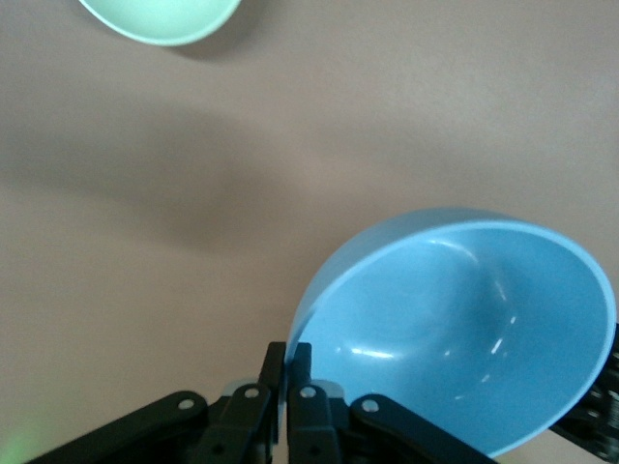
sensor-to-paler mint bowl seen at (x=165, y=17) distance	293 mm
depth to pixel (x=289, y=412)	110 mm
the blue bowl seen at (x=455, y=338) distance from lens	198 mm
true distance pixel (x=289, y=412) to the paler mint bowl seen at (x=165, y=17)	309 mm
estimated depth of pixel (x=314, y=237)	416 mm
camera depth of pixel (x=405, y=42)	346 mm
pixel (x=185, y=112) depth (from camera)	346 mm
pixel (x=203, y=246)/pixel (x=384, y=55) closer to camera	Pixel (x=384, y=55)
